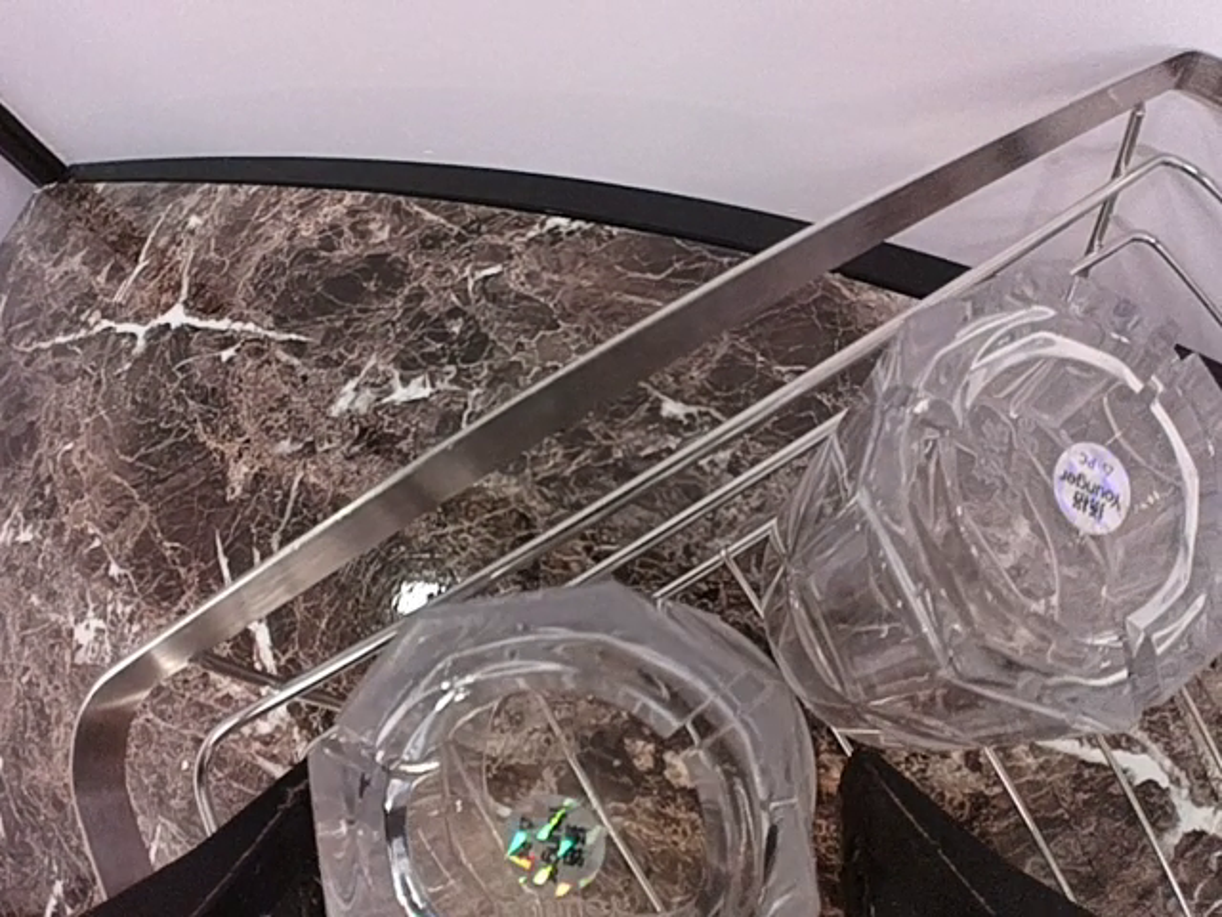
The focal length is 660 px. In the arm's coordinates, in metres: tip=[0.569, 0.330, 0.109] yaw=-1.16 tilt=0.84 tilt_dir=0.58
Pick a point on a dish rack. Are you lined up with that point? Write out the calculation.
Dish rack: at (728, 300)
Spot straight below the gripper: (655, 755)
Error right in the picture ≈ 0.025 m
Error up in the picture ≈ 0.071 m
Picture right, in the arm's axes = (cos(yaw), sin(yaw)) = (cos(-1.16), sin(-1.16)) = (0.399, -0.917)
Picture up, in the arm's axes = (-sin(yaw), cos(yaw)) = (0.917, 0.399)
Move = error right × picture right + error up × picture up = 0.025 × (0.399, -0.917) + 0.071 × (0.917, 0.399) = (0.075, 0.005) m
Target = tip + move = (0.569, 0.330) + (0.075, 0.005) = (0.644, 0.335) m
Distance to move = √(0.075² + 0.005²) = 0.075 m
Lined up (within 0.02 m)? 0.075 ≥ 0.02, so no
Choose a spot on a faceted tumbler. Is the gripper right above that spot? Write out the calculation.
Faceted tumbler: at (999, 539)
Spot straight below the gripper: (655, 755)
Error right in the picture ≈ 0.058 m
Error up in the picture ≈ 0.030 m
Picture right, in the arm's axes = (cos(yaw), sin(yaw)) = (cos(-1.16), sin(-1.16)) = (0.399, -0.917)
Picture up, in the arm's axes = (-sin(yaw), cos(yaw)) = (0.917, 0.399)
Move = error right × picture right + error up × picture up = 0.058 × (0.399, -0.917) + 0.030 × (0.917, 0.399) = (0.051, -0.041) m
Target = tip + move = (0.569, 0.330) + (0.051, -0.041) = (0.620, 0.289) m
Distance to move = √(0.051² + (-0.041)²) = 0.065 m
Lined up (within 0.02 m)? 0.065 ≥ 0.02, so no
